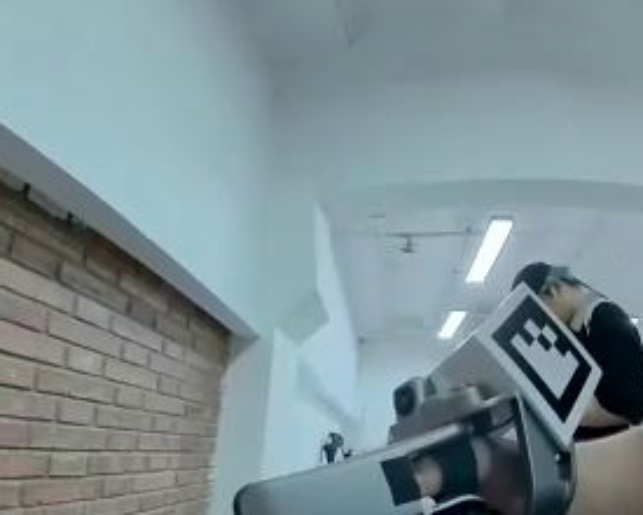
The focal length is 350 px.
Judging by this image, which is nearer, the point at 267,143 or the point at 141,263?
the point at 141,263

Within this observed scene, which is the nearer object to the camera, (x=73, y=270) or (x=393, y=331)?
(x=73, y=270)

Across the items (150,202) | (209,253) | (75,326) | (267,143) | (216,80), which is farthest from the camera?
(267,143)

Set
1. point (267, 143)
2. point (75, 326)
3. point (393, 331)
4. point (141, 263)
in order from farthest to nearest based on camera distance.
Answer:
point (393, 331)
point (267, 143)
point (141, 263)
point (75, 326)

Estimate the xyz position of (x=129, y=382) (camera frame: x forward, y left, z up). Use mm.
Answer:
(763, 470, -302)

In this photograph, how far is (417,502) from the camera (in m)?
0.125

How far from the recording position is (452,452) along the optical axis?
144 millimetres

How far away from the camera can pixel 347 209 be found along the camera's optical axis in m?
1.901

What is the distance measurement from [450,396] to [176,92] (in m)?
1.072

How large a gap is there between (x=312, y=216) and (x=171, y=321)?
84.1 cm

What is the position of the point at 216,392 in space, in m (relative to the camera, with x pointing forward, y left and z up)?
(1.262, 0.381, -0.508)

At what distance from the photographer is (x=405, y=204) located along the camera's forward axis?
1854mm

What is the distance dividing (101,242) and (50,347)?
30.1 centimetres

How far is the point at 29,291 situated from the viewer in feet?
1.679

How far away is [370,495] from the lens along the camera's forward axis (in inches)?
4.86

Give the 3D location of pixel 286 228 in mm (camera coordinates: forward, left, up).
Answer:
(1633, 148, 128)

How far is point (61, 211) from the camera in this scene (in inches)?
24.97

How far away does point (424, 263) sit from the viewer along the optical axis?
416.4 centimetres

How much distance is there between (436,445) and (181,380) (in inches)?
41.01

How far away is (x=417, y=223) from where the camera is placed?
358.9 centimetres

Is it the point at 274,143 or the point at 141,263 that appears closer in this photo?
the point at 141,263

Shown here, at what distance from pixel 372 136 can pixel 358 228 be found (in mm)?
1797

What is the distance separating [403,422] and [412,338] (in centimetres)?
561.1
